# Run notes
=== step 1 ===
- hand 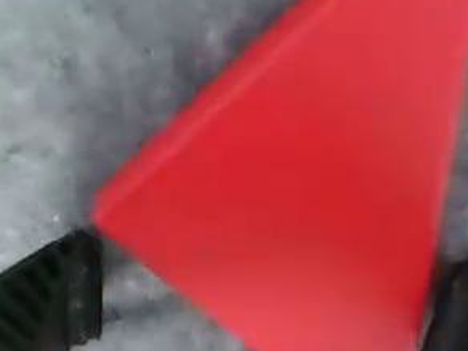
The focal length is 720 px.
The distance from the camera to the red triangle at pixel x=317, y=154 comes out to 10.2 centimeters.
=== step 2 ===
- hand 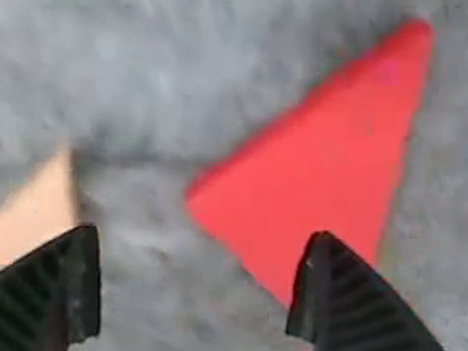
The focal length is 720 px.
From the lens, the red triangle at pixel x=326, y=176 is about 17.8 centimeters away.
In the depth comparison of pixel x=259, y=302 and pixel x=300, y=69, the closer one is pixel x=300, y=69.
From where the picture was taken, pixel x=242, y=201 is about 18.0 centimeters away.
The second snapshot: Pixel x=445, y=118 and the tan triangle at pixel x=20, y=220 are 10.7 centimeters apart.
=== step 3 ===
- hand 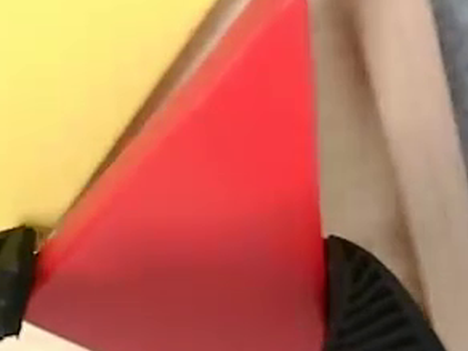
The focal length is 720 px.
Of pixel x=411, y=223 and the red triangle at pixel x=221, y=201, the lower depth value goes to the red triangle at pixel x=221, y=201.
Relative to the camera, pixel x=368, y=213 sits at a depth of 13.3 centimeters.
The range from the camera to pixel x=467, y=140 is 13.0 centimeters.
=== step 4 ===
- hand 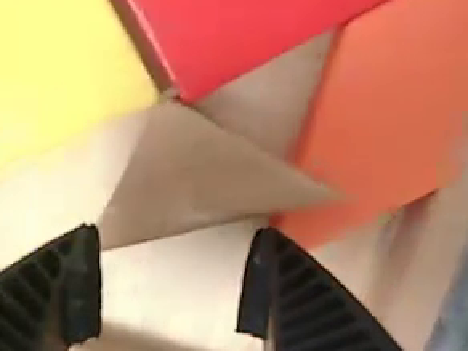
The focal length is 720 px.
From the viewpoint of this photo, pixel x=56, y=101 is 12.8 centimeters away.
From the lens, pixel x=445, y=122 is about 13.3 centimeters away.
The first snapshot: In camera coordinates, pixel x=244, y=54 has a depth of 10.2 centimeters.
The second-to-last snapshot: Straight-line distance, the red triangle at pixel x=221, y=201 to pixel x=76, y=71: 3.0 centimeters.
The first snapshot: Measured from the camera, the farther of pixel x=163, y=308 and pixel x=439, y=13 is pixel x=163, y=308.
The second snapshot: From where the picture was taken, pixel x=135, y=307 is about 20.4 centimeters away.
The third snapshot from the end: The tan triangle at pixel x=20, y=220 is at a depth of 17.7 centimeters.
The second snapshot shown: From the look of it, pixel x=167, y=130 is 17.7 centimeters from the camera.
